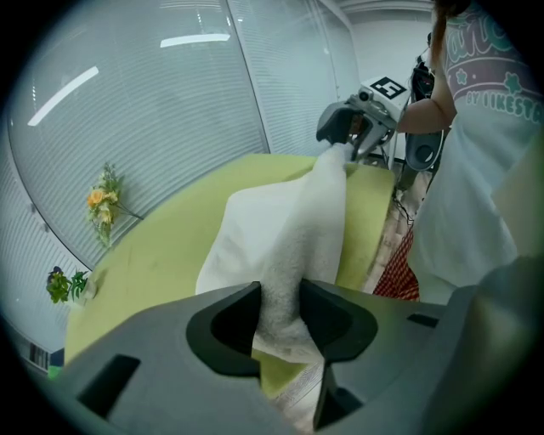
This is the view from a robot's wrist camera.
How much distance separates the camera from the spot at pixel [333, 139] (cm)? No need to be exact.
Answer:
23 centimeters.
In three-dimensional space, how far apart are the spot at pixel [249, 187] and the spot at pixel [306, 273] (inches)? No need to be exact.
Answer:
10 inches or so.
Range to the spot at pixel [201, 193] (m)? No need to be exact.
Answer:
0.36 meters from the camera.
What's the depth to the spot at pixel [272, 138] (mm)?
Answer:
Maybe 654 millimeters.
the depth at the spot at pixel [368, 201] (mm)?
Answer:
The depth is 190 millimeters.
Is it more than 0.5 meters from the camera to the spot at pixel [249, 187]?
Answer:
No.
